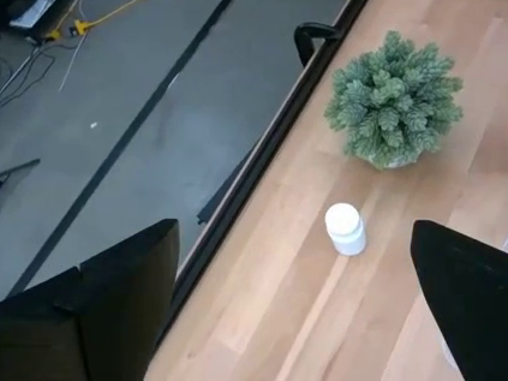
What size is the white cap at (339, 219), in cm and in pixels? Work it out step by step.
Physical size ≈ 3.5 cm
Endpoints: (326, 219), (359, 219)
Apparent size = 359 - 326 = 33 px
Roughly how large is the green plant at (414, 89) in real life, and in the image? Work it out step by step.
Physical size ≈ 13.6 cm
Endpoints: (347, 140), (452, 61)
Apparent size = sqrt((452 - 347)^2 + (140 - 61)^2) = 131 px
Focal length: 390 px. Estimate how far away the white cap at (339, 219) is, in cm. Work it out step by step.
Distance from the camera = focal length * physical size / apparent size = 390 * 3.5 / 33 = 41.4 cm
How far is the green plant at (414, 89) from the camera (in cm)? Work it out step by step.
Distance from the camera = focal length * physical size / apparent size = 390 * 13.6 / 131 = 40.5 cm
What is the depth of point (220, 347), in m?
0.46
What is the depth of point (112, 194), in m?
1.84
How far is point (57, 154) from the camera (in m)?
2.12
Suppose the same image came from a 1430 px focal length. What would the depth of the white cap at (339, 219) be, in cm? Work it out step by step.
Distance from the camera = focal length * physical size / apparent size = 1430 * 3.5 / 33 = 151.7 cm
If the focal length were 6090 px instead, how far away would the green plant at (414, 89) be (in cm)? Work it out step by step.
Distance from the camera = focal length * physical size / apparent size = 6090 * 13.6 / 131 = 632.2 cm
